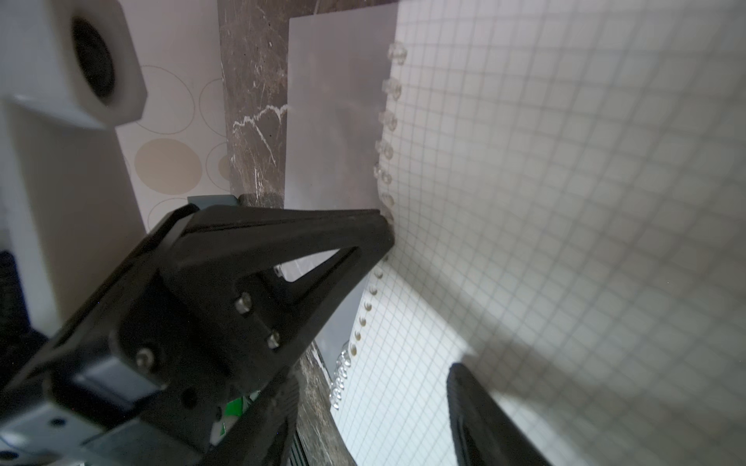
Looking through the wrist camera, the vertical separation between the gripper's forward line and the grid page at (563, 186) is 69 millimetres up.
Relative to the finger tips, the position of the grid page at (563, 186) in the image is higher.
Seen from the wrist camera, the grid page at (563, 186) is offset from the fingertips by 45 millimetres right.
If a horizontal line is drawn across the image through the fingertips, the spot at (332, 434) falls below it.
